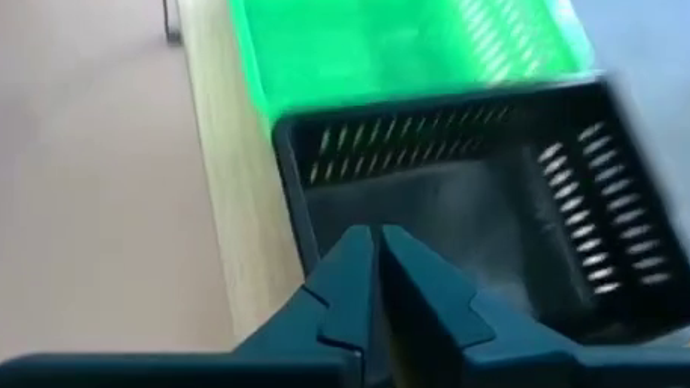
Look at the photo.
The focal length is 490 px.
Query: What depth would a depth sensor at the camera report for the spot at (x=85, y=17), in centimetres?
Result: Around 38.5 cm
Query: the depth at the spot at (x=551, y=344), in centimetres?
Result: Around 6.1 cm
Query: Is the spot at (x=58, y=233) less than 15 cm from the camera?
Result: No
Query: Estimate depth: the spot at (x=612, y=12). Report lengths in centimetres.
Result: Around 140.5 cm
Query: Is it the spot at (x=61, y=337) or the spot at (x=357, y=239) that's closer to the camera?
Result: The spot at (x=357, y=239)
